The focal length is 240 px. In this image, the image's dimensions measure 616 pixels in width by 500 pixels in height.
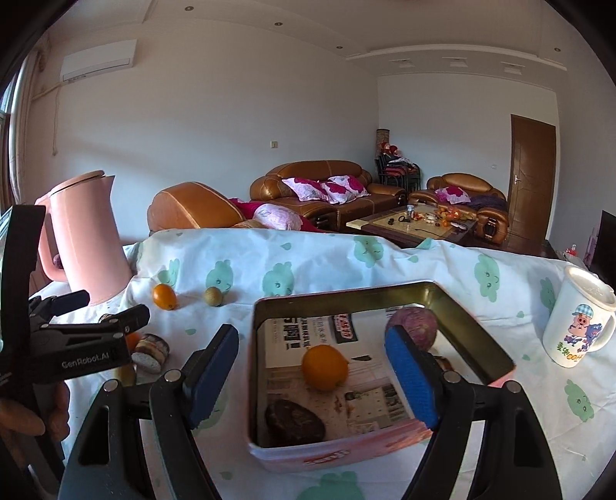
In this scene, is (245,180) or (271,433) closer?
(271,433)

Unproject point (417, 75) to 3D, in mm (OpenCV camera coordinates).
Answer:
(1983, -3533, 3002)

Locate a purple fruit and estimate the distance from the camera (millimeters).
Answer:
(418,327), 178 millimeters

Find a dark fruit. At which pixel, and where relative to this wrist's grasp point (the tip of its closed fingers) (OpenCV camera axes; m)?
(295, 421), offset (-0.011, 0.062, -0.004)

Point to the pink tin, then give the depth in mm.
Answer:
(339, 454), 103 mm

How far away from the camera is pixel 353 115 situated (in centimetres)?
342.9

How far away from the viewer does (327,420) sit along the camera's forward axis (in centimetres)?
15.0

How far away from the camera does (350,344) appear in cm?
22.4

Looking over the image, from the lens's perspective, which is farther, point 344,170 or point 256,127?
point 344,170

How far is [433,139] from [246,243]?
4416mm

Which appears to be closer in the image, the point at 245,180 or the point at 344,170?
the point at 245,180

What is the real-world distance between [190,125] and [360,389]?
102.43 inches

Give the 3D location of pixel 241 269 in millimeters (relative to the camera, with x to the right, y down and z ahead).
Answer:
(-97, 7, 322)

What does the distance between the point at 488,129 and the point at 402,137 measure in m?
1.695

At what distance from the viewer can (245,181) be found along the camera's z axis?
2.558 m

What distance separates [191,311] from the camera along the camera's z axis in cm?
27.5

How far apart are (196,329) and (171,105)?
2482 mm

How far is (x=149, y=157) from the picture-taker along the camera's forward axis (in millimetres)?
1702

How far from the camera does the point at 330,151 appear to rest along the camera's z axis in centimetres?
332.5

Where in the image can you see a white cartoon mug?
[580,327]

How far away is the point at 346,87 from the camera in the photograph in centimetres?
312.5
